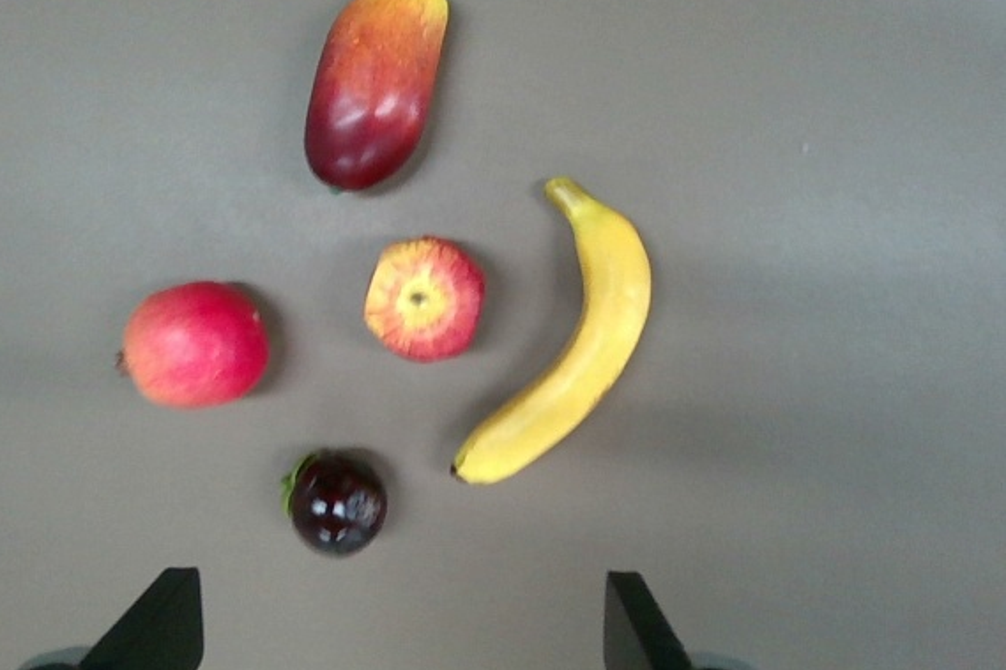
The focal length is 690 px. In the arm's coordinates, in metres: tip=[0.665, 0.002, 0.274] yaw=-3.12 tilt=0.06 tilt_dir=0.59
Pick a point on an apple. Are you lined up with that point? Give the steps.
Apple: at (425, 296)
Where the gripper would land: (450, 394)
Gap right in the picture ≈ -0.010 m
Gap up in the picture ≈ 0.065 m
Picture right, in the arm's axes = (cos(yaw), sin(yaw)) = (cos(-3.12), sin(-3.12)) = (-1.000, -0.022)
Picture up, in the arm's axes = (-sin(yaw), cos(yaw)) = (0.022, -1.000)
Move = gap right × picture right + gap up × picture up = -0.010 × (-1.000, -0.022) + 0.065 × (0.022, -1.000) = (0.011, -0.065) m
Target = tip + move = (0.665, 0.002) + (0.011, -0.065) = (0.676, -0.063) m
Distance to move = √(0.011² + (-0.065)²) = 0.066 m
Lined up (within 0.02 m)? 0.066 ≥ 0.02, so no
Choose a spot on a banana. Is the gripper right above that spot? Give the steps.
Banana: at (605, 342)
Where the gripper would land: (450, 394)
Gap right in the picture ≈ 0.090 m
Gap up in the picture ≈ 0.037 m
Picture right, in the arm's axes = (cos(yaw), sin(yaw)) = (cos(-3.12), sin(-3.12)) = (-1.000, -0.022)
Picture up, in the arm's axes = (-sin(yaw), cos(yaw)) = (0.022, -1.000)
Move = gap right × picture right + gap up × picture up = 0.090 × (-1.000, -0.022) + 0.037 × (0.022, -1.000) = (-0.089, -0.039) m
Target = tip + move = (0.665, 0.002) + (-0.089, -0.039) = (0.576, -0.037) m
Distance to move = √((-0.089)² + (-0.039)²) = 0.097 m
Lined up (within 0.02 m)? 0.097 ≥ 0.02, so no
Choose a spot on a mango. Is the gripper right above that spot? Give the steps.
Mango: at (379, 80)
Where the gripper would land: (450, 394)
Gap right in the picture ≈ -0.032 m
Gap up in the picture ≈ 0.179 m
Picture right, in the arm's axes = (cos(yaw), sin(yaw)) = (cos(-3.12), sin(-3.12)) = (-1.000, -0.022)
Picture up, in the arm's axes = (-sin(yaw), cos(yaw)) = (0.022, -1.000)
Move = gap right × picture right + gap up × picture up = -0.032 × (-1.000, -0.022) + 0.179 × (0.022, -1.000) = (0.036, -0.178) m
Target = tip + move = (0.665, 0.002) + (0.036, -0.178) = (0.701, -0.176) m
Distance to move = √(0.036² + (-0.178)²) = 0.182 m
Lined up (within 0.02 m)? 0.182 ≥ 0.02, so no
